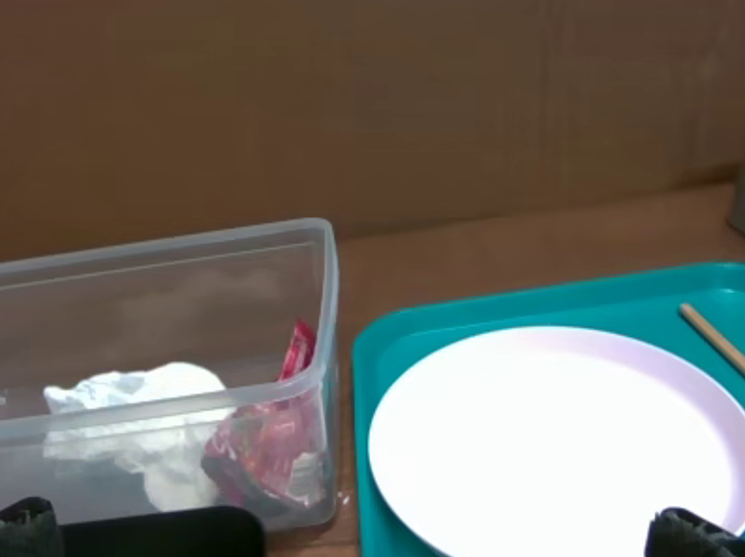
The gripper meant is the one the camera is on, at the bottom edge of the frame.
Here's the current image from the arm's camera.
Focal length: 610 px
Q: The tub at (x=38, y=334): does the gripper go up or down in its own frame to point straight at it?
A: down
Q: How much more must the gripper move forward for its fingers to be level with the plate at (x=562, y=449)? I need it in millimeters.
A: 186 mm
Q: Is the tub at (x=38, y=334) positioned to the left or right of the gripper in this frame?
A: left
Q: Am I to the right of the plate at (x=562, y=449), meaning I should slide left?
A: no
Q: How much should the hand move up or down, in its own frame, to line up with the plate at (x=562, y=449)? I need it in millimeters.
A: down by 131 mm
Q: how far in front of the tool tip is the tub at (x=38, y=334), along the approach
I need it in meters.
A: 0.312 m
